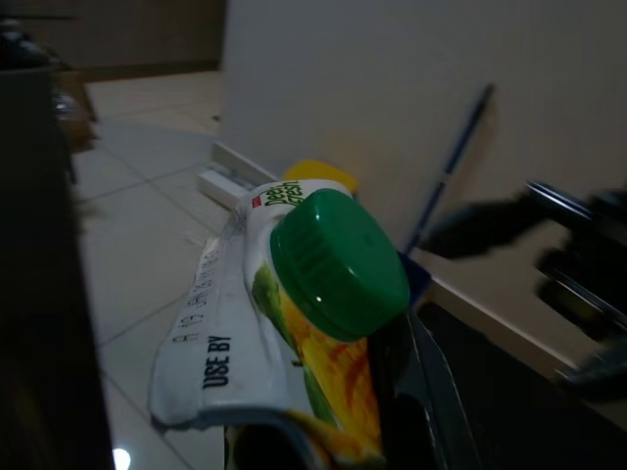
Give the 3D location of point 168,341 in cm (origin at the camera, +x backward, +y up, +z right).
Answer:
(-6.9, -1.8, -2.5)

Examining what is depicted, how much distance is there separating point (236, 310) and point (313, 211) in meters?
0.021

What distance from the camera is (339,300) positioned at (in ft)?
0.219

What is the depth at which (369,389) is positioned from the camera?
0.069 metres

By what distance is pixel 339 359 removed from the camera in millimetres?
68

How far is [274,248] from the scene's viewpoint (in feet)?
0.234

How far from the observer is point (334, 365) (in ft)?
0.222

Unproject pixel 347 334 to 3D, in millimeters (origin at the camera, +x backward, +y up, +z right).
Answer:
(-69, -17, 6)

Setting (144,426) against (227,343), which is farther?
(144,426)

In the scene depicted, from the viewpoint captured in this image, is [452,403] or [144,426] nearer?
[452,403]

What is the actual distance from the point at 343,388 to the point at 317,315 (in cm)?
1.3

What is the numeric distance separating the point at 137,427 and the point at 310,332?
0.951 meters

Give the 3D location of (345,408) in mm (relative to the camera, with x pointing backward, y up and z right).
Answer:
(-67, -29, 5)

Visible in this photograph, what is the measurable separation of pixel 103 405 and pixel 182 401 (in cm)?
32.1

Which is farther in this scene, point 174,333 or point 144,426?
point 144,426

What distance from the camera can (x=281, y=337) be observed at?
0.216 feet

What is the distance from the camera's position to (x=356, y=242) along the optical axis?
0.236ft

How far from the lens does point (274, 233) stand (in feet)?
0.243

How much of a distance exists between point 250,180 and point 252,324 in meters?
1.528

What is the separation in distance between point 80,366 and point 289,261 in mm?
277

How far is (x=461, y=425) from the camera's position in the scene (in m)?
0.068
